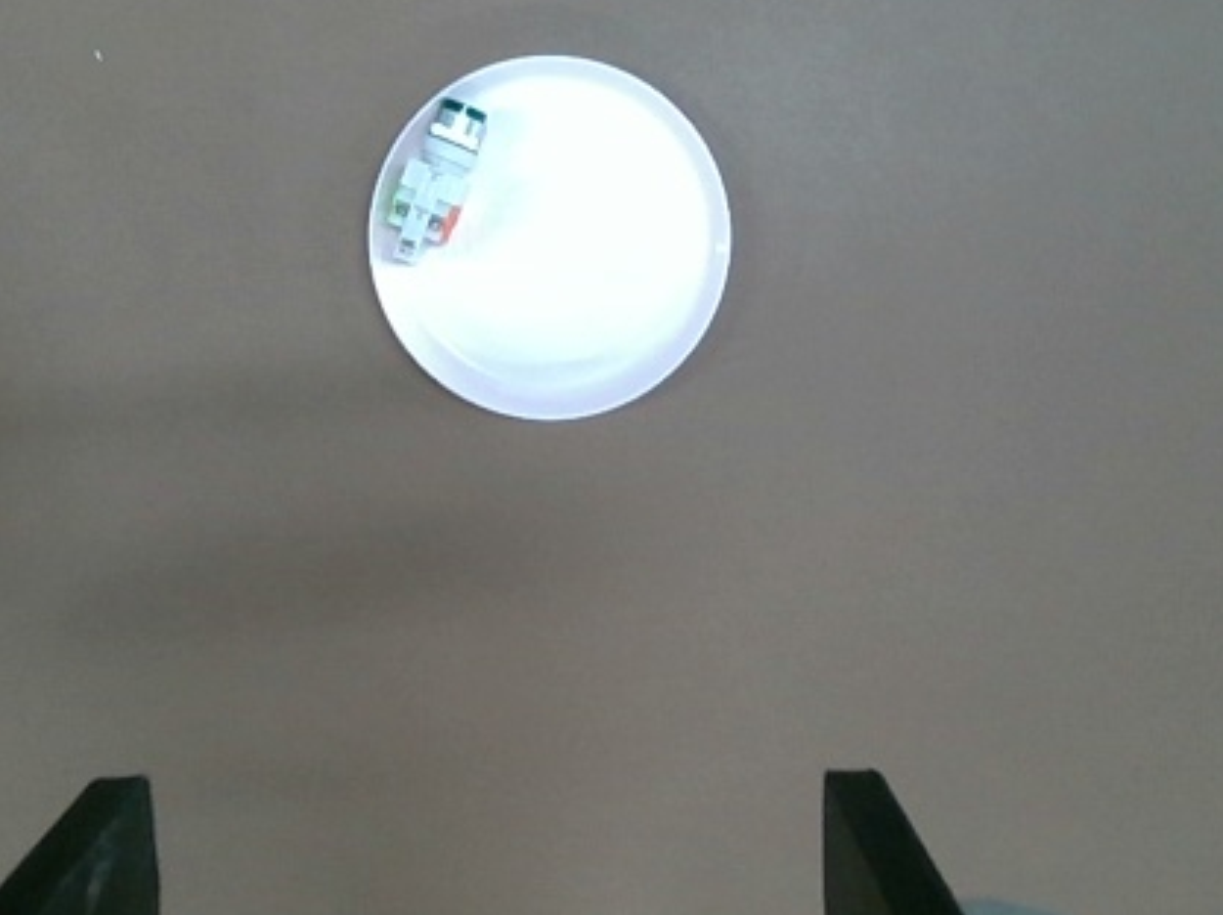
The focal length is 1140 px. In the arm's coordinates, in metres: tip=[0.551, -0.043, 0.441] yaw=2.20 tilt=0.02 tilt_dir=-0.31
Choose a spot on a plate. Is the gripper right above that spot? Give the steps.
Plate: pixel (573, 288)
Going straight down, the gripper lands at: (552, 387)
Offset right in the image ~ 0.012 m
Offset up in the image ~ 0.052 m
Image right, in the arm's axes = (cos(yaw), sin(yaw)) = (cos(2.20), sin(2.20)) = (-0.589, 0.808)
Image up, in the arm's axes = (-sin(yaw), cos(yaw)) = (-0.808, -0.589)
Move = offset right * image right + offset up * image up = 0.012 * (-0.589, 0.808) + 0.052 * (-0.808, -0.589) = (-0.049, -0.021) m
New position = tip + move = (0.551, -0.043) + (-0.049, -0.021) = (0.502, -0.064) m
Distance to move = sqrt((-0.049)**2 + (-0.021)**2) = 0.053 m
Lined up (within 0.02 m)? 0.053 >= 0.02, so no
